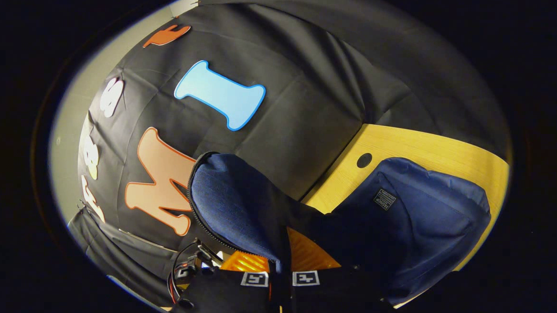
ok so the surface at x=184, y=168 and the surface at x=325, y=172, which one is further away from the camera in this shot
surface at x=325, y=172
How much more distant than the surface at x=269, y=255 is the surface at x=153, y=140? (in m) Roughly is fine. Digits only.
0.30
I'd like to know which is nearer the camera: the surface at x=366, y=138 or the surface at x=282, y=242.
surface at x=282, y=242
